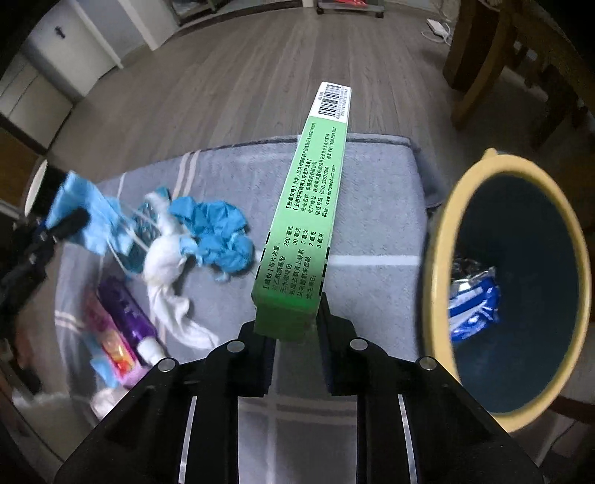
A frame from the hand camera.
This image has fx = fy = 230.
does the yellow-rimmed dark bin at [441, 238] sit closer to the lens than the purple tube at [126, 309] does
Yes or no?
Yes
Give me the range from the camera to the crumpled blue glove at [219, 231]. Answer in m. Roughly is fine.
0.17 m
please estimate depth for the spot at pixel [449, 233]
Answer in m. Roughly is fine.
0.13 m
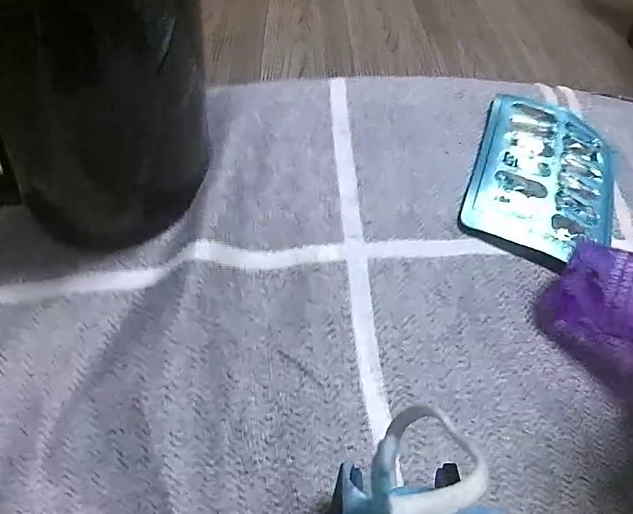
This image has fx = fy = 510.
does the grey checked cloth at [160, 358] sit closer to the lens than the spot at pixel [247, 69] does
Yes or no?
Yes
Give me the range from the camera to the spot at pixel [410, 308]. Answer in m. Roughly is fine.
0.18 m
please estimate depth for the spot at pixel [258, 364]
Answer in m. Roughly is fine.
0.16 m
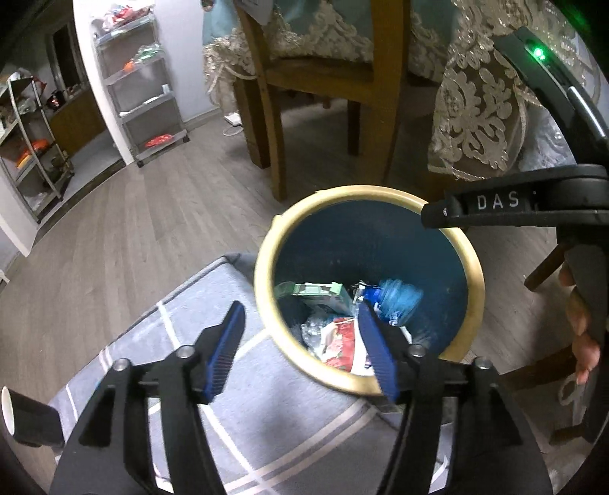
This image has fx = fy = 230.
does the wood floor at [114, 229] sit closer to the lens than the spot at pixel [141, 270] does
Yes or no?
No
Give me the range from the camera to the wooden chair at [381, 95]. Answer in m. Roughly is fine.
0.27 m
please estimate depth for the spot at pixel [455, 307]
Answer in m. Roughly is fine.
0.23 m
